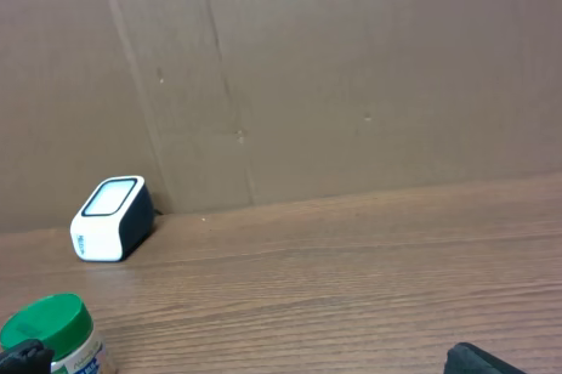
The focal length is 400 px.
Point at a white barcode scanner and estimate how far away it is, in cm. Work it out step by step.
Position in the image: (111, 226)
Opposite edges: (78, 255), (146, 188)
Span in pixels = sqrt((146 - 78)^2 + (255 - 188)^2) = 95 px
Real span: about 14.1 cm
Depth = focal length * real span / span in pixels = 400 * 14.1 / 95 = 59.4 cm
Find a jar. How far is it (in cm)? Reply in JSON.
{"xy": [55, 321], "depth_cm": 31.3}
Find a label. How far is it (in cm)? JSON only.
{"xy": [81, 372], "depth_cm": 31.7}
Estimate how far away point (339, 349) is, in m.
0.34
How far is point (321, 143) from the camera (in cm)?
59.8
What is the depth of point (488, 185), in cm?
55.3
